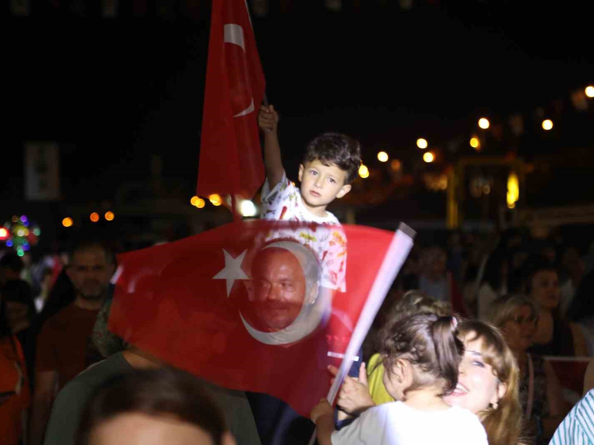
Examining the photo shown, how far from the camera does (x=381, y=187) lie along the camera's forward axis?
33.5 metres

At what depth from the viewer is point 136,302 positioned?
9.61ft

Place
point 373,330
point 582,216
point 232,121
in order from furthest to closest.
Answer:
point 582,216
point 373,330
point 232,121

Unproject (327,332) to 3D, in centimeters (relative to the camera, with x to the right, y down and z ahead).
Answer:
(12, 42, 318)

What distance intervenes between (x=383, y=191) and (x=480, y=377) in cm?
3393

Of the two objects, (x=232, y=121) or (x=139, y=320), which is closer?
(x=139, y=320)

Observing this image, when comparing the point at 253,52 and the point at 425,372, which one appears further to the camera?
the point at 253,52

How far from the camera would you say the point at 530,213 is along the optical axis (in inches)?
1530

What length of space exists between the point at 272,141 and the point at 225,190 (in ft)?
1.62

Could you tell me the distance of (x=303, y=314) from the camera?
3.15 metres

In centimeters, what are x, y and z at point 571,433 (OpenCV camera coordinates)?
(107, 82, 322)

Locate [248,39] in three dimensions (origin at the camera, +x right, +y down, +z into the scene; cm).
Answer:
(-25, -93, 420)

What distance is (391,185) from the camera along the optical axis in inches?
1342

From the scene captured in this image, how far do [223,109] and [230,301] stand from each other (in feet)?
3.92

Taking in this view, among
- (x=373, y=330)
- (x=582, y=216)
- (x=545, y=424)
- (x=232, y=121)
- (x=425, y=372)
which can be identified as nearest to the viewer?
(x=425, y=372)

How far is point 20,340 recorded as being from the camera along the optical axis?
21.3 feet

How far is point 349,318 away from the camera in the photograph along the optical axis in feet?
10.5

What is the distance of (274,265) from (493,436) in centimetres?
120

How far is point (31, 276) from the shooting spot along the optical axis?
1555 centimetres

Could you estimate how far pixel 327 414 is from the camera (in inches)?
120

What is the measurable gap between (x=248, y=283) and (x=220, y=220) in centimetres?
3696

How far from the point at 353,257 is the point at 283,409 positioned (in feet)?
2.25

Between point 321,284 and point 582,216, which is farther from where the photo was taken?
point 582,216
